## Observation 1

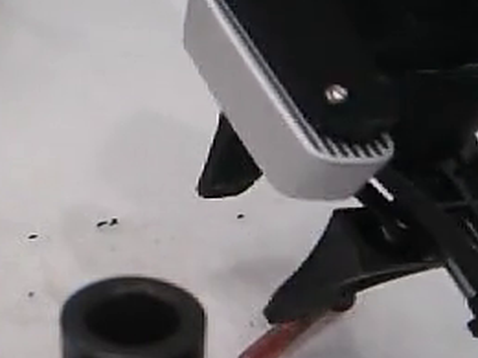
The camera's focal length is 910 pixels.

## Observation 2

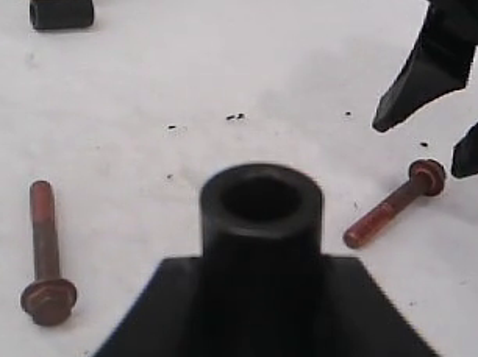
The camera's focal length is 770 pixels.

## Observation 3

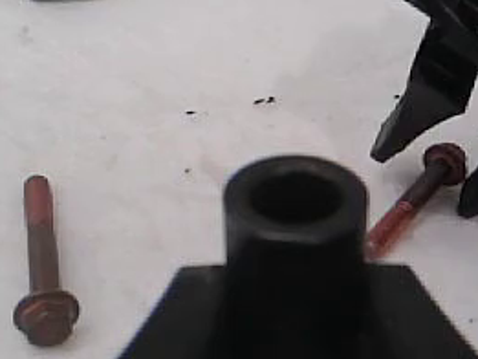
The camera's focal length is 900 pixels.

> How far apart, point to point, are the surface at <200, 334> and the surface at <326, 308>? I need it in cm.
roughly 1.7cm
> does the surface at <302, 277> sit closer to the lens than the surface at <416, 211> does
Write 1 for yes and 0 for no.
1
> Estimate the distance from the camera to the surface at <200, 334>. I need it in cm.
Estimated at 9.9cm.
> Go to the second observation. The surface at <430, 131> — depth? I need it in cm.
Looks like 42.2cm.
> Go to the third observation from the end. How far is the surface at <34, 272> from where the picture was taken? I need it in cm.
Estimated at 35.5cm.
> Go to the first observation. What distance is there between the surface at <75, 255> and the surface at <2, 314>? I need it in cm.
Somewhere around 4.9cm.
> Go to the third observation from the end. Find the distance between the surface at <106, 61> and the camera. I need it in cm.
Roughly 51.6cm from the viewpoint.
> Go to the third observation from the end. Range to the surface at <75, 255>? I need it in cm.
Maybe 37.0cm.
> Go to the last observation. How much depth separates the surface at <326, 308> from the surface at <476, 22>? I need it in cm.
Close to 17.8cm.
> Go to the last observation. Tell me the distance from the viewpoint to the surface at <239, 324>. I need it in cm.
I'd say 11.1cm.
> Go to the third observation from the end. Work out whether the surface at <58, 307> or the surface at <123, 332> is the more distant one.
I'd go with the surface at <58, 307>.
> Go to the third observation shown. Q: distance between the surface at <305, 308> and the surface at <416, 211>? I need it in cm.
I'd say 25.7cm.
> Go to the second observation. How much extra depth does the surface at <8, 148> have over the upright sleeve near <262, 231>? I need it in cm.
Just about 24.4cm.
